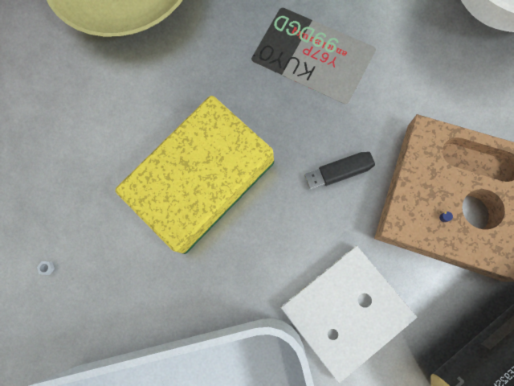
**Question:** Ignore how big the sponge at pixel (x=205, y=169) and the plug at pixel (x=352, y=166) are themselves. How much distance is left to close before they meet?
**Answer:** about 25 millimetres

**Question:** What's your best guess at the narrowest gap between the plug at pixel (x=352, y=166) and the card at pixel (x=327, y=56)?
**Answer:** about 42 millimetres

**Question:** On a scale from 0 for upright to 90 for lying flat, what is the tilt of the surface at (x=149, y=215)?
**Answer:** about 90 degrees

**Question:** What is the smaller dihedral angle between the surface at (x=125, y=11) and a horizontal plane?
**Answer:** about 0 degrees

